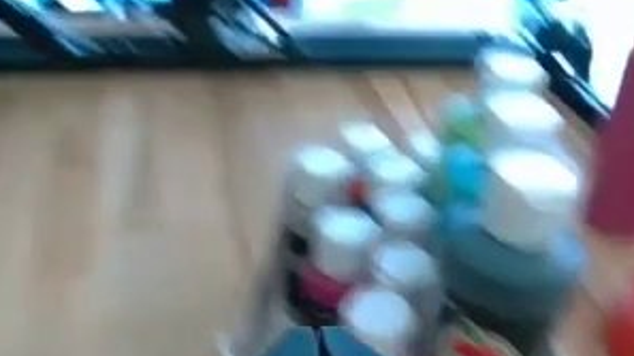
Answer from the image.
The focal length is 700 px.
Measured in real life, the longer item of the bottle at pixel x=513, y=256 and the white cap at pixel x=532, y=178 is the bottle.
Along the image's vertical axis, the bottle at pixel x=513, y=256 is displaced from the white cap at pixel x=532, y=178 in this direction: down.
